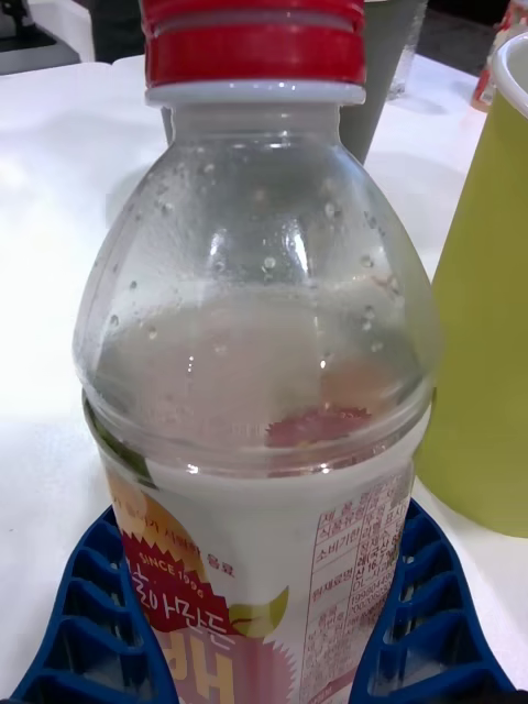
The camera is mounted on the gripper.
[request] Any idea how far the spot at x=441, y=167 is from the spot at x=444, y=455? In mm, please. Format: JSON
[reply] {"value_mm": 482}
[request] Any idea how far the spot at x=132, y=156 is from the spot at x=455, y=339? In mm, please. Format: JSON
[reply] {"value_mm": 503}
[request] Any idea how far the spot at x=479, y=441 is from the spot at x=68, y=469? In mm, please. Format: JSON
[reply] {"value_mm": 250}
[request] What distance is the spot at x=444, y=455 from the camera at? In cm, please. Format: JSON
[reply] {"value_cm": 25.6}
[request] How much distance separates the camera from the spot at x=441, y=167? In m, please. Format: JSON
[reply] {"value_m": 0.589}
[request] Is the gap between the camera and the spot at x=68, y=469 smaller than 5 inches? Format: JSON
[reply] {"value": false}
